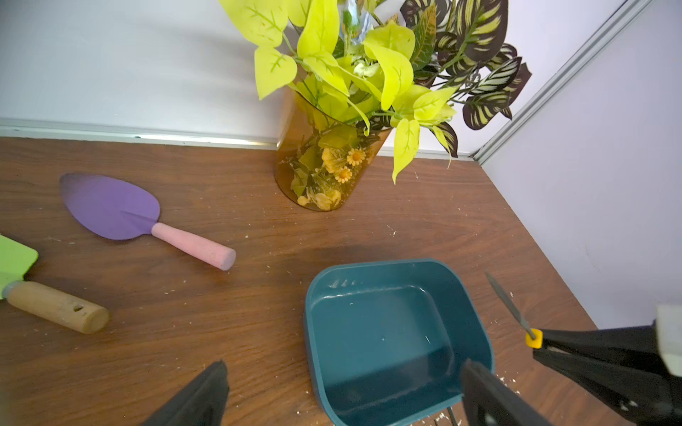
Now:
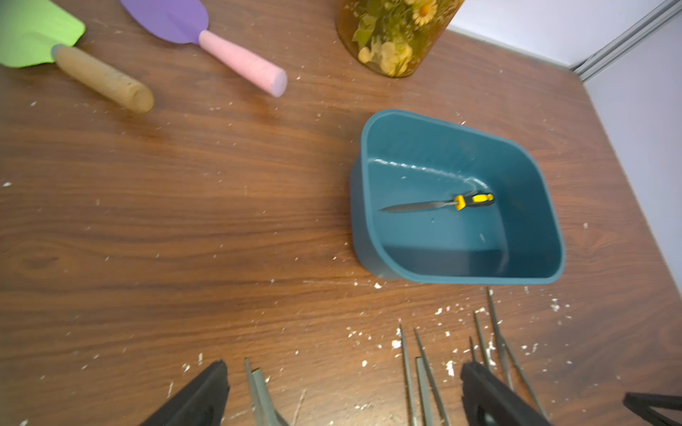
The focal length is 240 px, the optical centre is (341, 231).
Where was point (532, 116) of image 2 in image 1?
[448, 207]
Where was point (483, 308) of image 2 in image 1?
[442, 414]
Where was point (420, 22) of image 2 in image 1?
[341, 181]
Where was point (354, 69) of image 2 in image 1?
[295, 212]
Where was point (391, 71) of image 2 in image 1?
[327, 208]
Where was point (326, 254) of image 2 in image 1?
[289, 410]
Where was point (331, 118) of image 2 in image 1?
[280, 266]
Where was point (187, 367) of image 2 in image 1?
out of view
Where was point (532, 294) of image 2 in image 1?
hidden
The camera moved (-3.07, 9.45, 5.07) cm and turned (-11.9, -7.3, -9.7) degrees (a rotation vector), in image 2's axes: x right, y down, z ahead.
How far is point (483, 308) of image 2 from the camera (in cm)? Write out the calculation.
Match in image 1: (442, 414)
Lens distortion: small, but non-square pixels can throw off triangulation
Depth by eye ≈ 29.3 cm
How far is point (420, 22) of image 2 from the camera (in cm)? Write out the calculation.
Match in image 1: (341, 181)
Lens distortion: small, but non-square pixels can throw off triangulation
Depth by eye ≈ 28.4 cm
